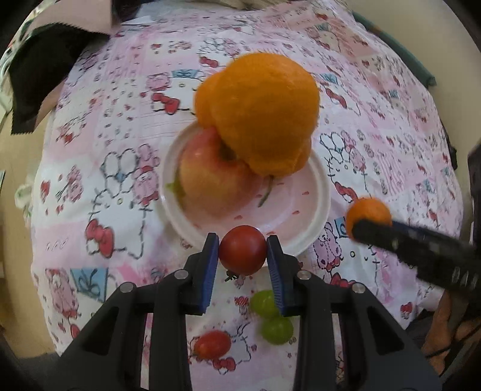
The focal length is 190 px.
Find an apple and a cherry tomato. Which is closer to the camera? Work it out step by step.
Apple: at (219, 182), depth: about 14.4 cm
Cherry tomato: at (243, 249), depth: about 11.3 cm
Comparison: 11.3 < 14.4
Answer: cherry tomato
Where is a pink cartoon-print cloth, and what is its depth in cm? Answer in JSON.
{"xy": [102, 231], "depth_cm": 14.9}
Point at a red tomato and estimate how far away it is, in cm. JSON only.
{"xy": [212, 345], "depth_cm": 12.1}
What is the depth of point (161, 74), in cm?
26.4
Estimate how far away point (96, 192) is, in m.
0.17
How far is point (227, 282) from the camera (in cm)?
17.1
